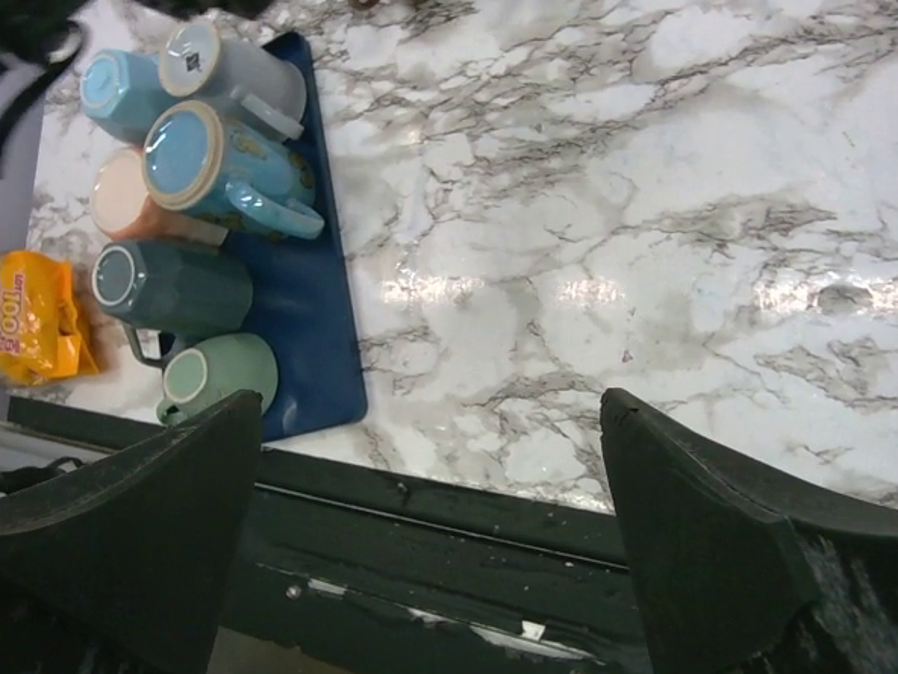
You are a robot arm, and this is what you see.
### what's the forward distance to the blue mug located at (215, 171) from the fingertips along the gripper's pointing direction
Reply in plain English.
Ignoring sideways offset, the blue mug located at (215, 171) is ahead of the fingertips along the gripper's axis by 0.280 m.

### distance left right from fingers to the blue mug located at (215, 171)? Reply in plain English.
For the fingers to line up with the blue mug located at (215, 171), the hand should shift 0.163 m left.

### Please say whether the handle located at (293, 218) lies to the right of the robot's hand. Write 1 for yes and 0 for no.
0

### From the tips of the fingers, how far forward along the approach axis is the handle located at (293, 218)? Reply in plain English.
The approach depth from the fingertips to the handle located at (293, 218) is about 0.277 m.

